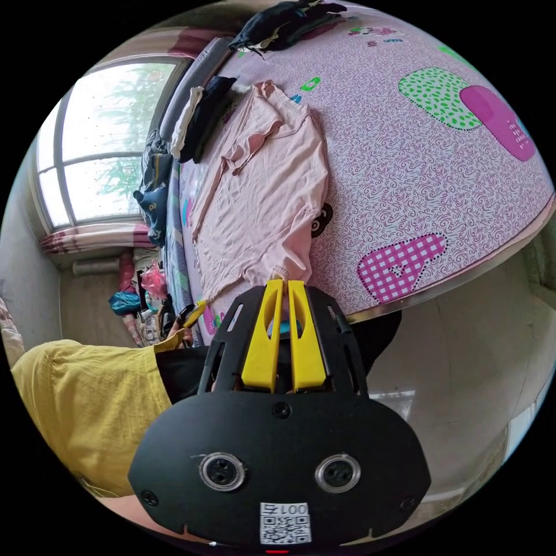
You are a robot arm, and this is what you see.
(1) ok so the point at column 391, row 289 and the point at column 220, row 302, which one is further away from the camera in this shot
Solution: The point at column 220, row 302
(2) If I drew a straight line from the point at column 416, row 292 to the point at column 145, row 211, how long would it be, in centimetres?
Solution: 152.2 centimeters
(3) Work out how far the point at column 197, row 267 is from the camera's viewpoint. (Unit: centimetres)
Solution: 61.6 centimeters
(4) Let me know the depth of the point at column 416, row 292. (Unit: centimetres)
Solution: 13.9 centimeters
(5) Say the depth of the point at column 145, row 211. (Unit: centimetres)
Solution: 93.0 centimeters
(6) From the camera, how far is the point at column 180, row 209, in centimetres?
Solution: 79.4 centimeters
